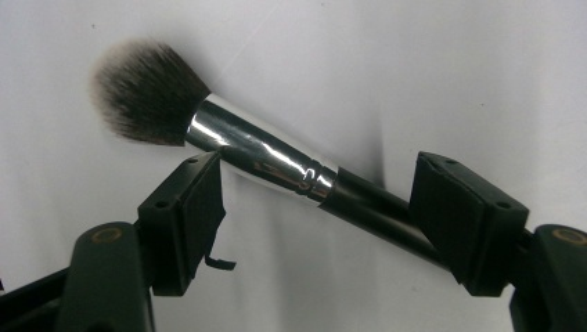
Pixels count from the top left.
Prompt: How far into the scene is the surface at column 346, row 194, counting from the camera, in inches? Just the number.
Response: 3.9

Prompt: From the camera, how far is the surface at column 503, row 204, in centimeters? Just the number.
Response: 6.7

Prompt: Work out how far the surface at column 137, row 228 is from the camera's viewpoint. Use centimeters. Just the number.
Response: 6.8

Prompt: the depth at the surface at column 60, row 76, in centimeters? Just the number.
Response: 11.2

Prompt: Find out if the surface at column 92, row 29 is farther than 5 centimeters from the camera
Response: yes

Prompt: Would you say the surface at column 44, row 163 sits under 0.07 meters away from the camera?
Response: no

